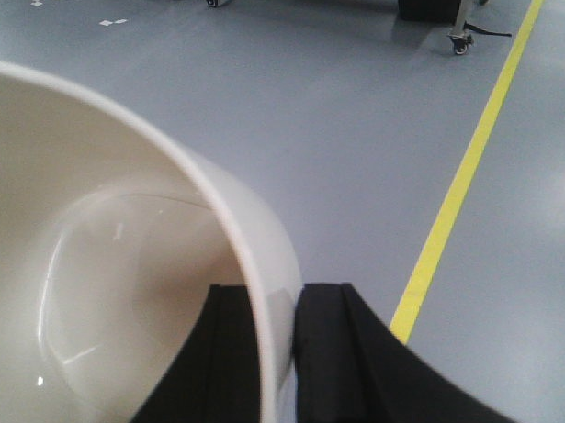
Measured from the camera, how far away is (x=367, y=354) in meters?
0.086

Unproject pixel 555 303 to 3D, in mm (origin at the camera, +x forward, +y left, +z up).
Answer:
(1240, -732, -246)

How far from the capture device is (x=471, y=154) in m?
1.667

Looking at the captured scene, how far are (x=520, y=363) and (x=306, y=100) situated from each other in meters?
1.263

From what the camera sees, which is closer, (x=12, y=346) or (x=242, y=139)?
(x=12, y=346)

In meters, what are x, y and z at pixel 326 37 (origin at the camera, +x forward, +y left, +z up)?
(2.325, -0.228, 0.910)

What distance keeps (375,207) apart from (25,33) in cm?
216.4

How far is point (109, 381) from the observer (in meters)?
0.168

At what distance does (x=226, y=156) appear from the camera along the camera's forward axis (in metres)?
1.680

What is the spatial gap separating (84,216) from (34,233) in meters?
0.018

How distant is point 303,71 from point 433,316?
4.329 ft

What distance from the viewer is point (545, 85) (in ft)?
6.454

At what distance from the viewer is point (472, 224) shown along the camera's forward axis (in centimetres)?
143.7

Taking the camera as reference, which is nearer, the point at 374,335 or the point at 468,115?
the point at 374,335

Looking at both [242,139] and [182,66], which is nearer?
[242,139]

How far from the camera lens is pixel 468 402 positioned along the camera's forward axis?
7.5 centimetres

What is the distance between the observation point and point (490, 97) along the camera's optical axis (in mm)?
1915

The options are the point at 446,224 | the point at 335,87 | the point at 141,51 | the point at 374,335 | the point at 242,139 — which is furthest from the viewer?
the point at 141,51

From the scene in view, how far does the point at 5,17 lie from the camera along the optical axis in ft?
8.416

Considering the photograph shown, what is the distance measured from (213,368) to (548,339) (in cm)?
132.0

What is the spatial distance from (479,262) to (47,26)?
8.195 feet

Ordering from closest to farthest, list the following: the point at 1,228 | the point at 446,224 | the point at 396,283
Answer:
the point at 1,228 < the point at 396,283 < the point at 446,224

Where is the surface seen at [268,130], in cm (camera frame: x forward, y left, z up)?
(178.4, 5.6, 32.3)
